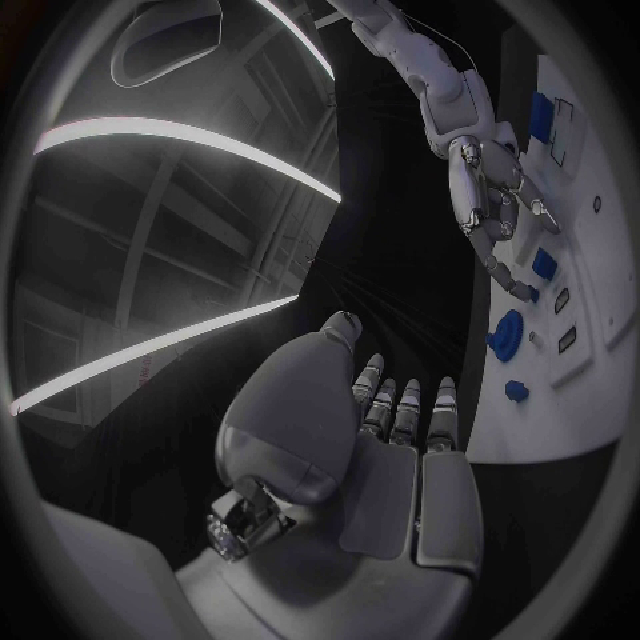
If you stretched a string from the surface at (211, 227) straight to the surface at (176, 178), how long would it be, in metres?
I get 0.656 m.

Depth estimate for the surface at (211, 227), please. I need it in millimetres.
The camera is 1876 mm from the surface at (211, 227).

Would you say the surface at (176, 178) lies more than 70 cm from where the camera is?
yep

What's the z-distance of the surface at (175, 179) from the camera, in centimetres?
Looks like 141.1 cm.

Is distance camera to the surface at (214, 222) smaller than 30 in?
nope

